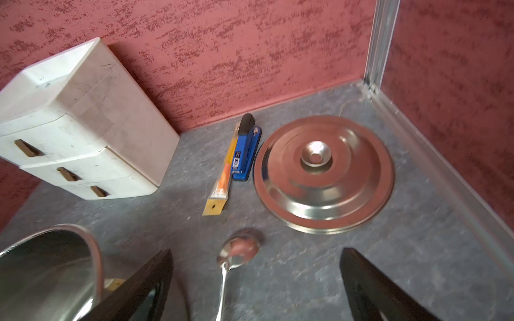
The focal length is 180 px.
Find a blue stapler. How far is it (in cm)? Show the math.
Location: (249, 133)
Edges: (237, 180), (253, 117)
Apparent size = sqrt((253 - 237)^2 + (180 - 117)^2) = 65 px
Real size ≈ 14.6 cm
Distance from the camera = focal length * real size / apparent size = 180 * 14.6 / 65 = 40.4 cm
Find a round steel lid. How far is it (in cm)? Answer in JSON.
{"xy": [324, 171], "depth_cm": 33.9}
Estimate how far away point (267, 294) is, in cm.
26.6
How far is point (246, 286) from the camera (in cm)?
28.0
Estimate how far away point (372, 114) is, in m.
0.403
